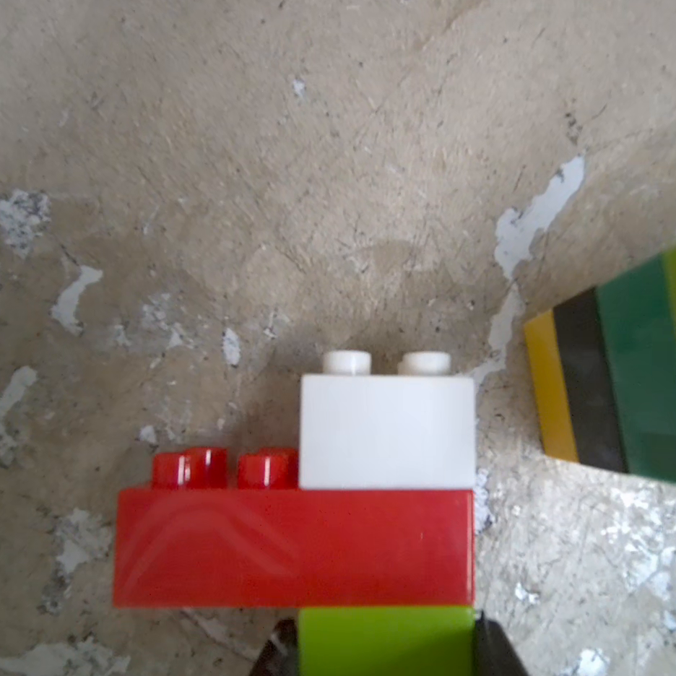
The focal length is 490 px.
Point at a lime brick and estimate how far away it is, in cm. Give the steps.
Position in the image: (386, 661)
Endpoints: (300, 667), (472, 667)
Size in pixels = 472 - 300 = 172 px
Physical size ≈ 3.0 cm
Distance = focal length * physical size / size in pixels = 490 * 3.0 / 172 = 8.5 cm
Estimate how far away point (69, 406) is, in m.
0.116
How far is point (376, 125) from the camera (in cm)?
12.6
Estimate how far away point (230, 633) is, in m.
0.115
